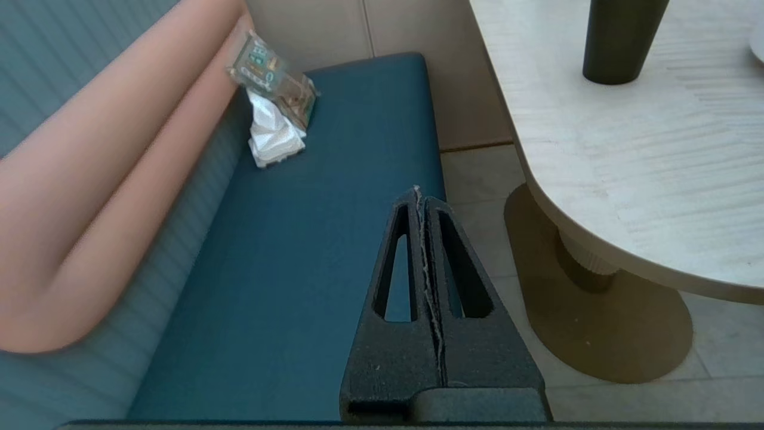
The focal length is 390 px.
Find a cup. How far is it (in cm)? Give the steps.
Location: (620, 39)
Endpoints: (587, 36), (651, 44)
Size in pixels = sqrt((651 - 587)^2 + (44 - 36)^2) = 64 px
Actual size ≈ 6.6 cm
Distance = focal length * actual size / size in pixels = 390 * 6.6 / 64 = 40.2 cm
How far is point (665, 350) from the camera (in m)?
0.960
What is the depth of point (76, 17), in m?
0.611
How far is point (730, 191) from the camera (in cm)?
31.3
